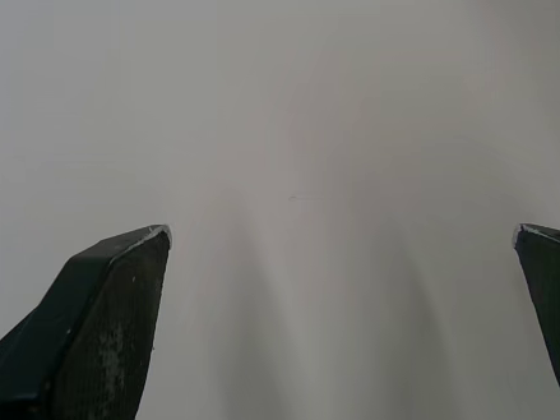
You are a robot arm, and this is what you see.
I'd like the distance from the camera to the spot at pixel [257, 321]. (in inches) 5.2
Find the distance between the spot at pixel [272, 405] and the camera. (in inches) 4.9
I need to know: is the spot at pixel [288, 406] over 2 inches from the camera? Yes.
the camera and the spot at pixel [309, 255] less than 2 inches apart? No.
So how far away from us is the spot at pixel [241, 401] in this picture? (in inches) 5.0
